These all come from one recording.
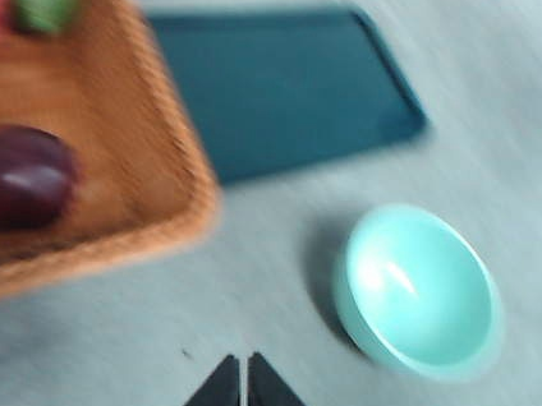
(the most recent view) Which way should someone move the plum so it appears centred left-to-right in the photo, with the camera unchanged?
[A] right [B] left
A
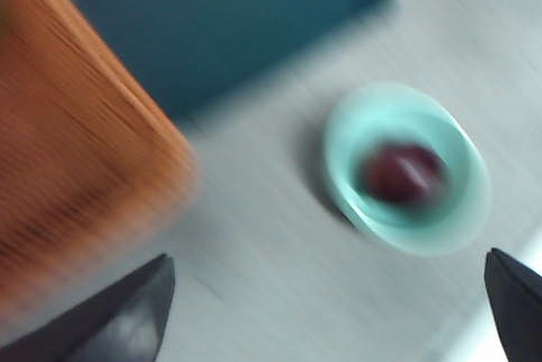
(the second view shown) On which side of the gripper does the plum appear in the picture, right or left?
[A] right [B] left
A
